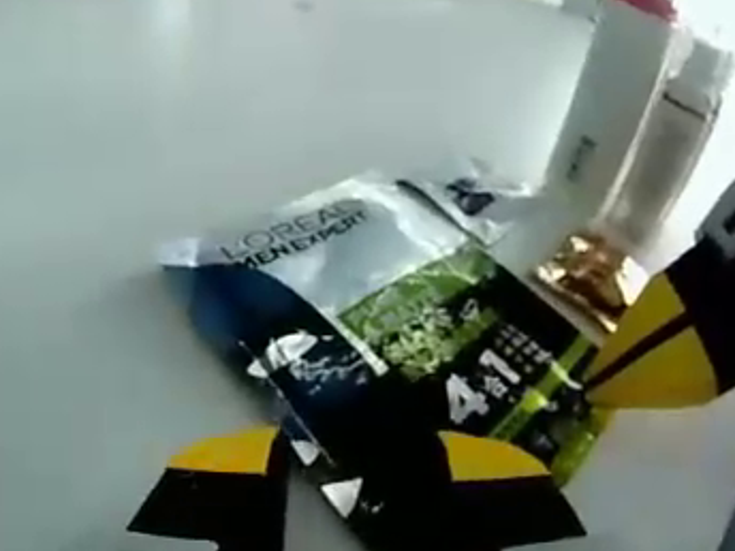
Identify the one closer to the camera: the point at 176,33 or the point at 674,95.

The nearer one is the point at 674,95.

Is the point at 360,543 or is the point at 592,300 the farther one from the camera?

That would be the point at 592,300.

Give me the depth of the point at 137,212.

I'd estimate 7.2 inches.

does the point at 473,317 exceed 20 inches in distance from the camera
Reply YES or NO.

NO

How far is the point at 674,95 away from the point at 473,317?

approx 6.0 inches

